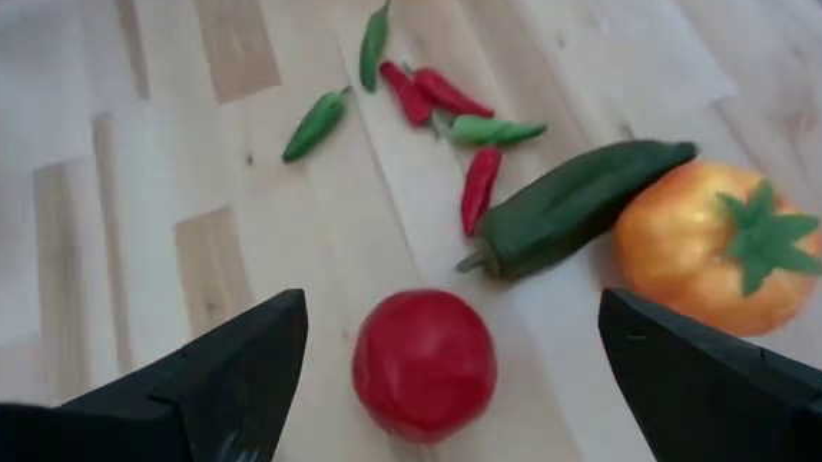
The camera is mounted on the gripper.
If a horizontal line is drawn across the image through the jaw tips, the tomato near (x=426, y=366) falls below it.
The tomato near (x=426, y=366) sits 90 millimetres from the gripper's fingertips.
